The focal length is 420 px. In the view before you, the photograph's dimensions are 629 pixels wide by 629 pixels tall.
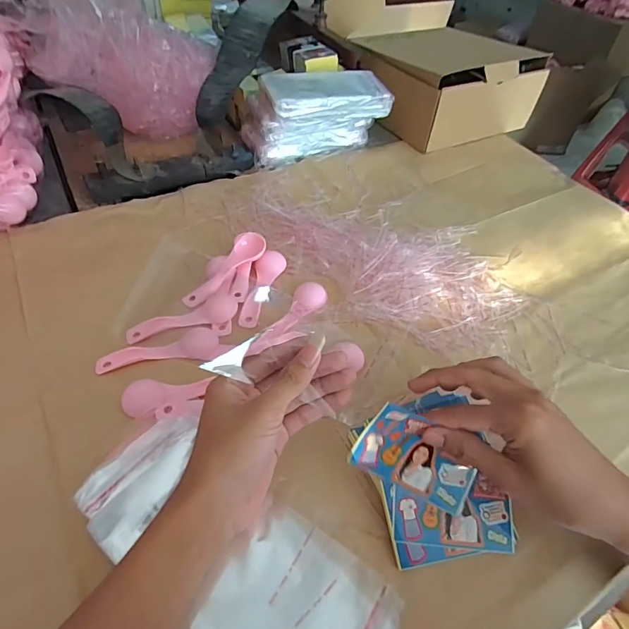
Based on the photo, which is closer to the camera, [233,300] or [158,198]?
[233,300]

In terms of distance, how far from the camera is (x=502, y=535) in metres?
0.310

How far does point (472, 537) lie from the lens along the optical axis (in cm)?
30.6

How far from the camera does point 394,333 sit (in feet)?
1.412

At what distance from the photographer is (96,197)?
21.85 inches

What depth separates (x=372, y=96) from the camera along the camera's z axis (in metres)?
0.627

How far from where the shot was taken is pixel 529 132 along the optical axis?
2364mm

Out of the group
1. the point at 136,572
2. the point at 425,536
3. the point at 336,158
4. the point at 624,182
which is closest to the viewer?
the point at 136,572

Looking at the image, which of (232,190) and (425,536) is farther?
(232,190)

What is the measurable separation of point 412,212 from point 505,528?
1.270 ft

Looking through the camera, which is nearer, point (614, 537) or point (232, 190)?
point (614, 537)

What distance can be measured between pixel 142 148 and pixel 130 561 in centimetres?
61.9

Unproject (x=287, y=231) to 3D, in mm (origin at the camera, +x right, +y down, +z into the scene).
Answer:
(-34, -103, 515)

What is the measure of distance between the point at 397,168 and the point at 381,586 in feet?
1.908

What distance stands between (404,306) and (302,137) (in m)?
0.360

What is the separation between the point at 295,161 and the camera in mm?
652

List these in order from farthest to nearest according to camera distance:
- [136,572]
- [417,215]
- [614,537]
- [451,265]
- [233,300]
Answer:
[417,215]
[451,265]
[233,300]
[614,537]
[136,572]

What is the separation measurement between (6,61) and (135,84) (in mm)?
144

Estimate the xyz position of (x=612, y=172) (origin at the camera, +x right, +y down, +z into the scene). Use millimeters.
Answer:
(1490, -711, 2082)

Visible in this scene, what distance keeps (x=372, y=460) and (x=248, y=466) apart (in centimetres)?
10.4

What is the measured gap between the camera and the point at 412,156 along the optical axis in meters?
0.694

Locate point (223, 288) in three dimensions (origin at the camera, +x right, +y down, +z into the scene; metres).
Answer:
(-0.100, -0.028, 0.457)

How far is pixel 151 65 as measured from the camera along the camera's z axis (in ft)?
1.852
